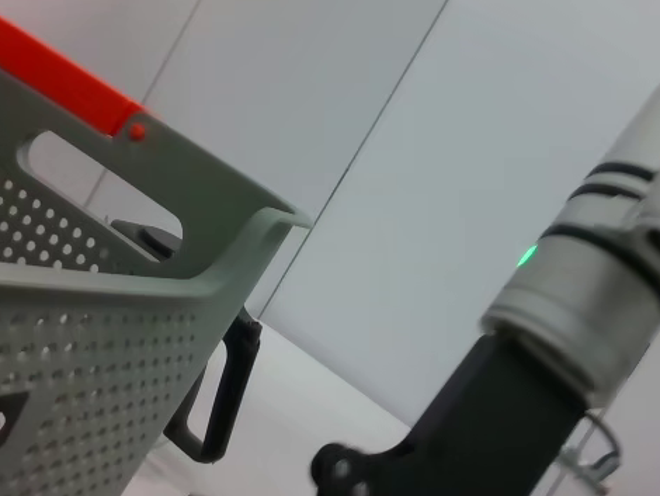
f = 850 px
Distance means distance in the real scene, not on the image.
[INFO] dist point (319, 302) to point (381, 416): 16.8 cm
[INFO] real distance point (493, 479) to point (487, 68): 71.2 cm
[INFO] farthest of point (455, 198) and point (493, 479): Point (455, 198)
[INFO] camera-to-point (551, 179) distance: 92.7 cm
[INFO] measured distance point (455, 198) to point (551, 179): 10.8 cm
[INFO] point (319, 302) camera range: 101.6 cm
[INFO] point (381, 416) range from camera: 91.6 cm
